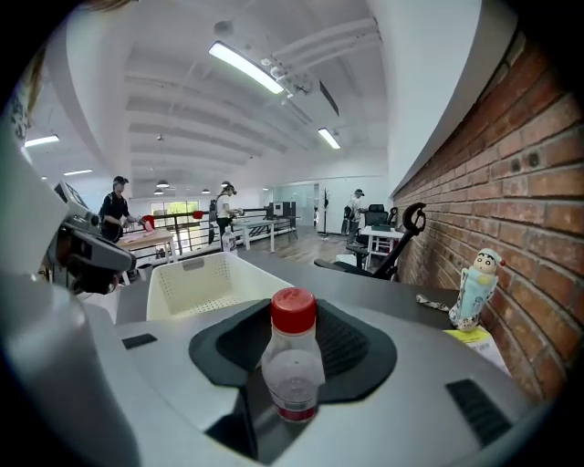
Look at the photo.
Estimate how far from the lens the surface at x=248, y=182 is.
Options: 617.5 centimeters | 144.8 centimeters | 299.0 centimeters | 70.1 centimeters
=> 617.5 centimeters
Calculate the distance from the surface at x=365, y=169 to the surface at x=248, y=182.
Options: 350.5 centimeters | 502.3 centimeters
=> 502.3 centimeters
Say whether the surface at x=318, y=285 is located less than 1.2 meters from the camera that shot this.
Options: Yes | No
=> Yes
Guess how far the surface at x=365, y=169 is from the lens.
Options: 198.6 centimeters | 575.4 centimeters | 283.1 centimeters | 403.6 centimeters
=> 403.6 centimeters
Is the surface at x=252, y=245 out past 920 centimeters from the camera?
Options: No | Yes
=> No
